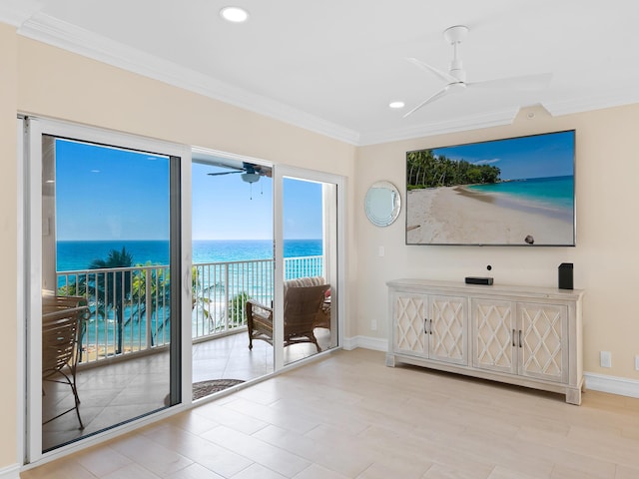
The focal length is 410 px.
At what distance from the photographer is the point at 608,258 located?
11.7 feet

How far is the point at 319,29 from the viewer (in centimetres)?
245

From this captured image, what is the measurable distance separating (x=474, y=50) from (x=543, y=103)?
1.49 m

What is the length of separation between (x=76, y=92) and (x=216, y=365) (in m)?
2.79

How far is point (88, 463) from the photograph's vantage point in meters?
2.41

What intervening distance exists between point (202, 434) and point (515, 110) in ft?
12.8

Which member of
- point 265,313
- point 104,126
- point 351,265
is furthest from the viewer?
point 351,265

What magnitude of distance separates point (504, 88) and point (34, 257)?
302cm

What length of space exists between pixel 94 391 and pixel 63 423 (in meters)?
0.23

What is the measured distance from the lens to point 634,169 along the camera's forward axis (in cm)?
347

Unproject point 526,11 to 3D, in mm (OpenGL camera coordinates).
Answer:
(1134, 1249, -2246)

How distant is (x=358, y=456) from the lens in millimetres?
2496

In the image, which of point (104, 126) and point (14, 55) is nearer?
point (14, 55)

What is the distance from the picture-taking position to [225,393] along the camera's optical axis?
11.4 feet

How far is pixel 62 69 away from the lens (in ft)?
8.01

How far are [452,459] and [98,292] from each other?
97.0 inches

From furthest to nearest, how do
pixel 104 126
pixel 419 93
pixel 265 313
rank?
pixel 265 313 > pixel 419 93 > pixel 104 126

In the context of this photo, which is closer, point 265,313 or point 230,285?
point 265,313

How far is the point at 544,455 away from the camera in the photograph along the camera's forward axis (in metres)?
2.50

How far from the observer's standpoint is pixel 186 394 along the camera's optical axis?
3176 mm

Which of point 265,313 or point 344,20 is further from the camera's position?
point 265,313

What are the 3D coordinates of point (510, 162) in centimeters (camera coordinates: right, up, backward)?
(182, 74, -391)

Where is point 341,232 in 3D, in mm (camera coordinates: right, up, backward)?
(269, 90, -4906)
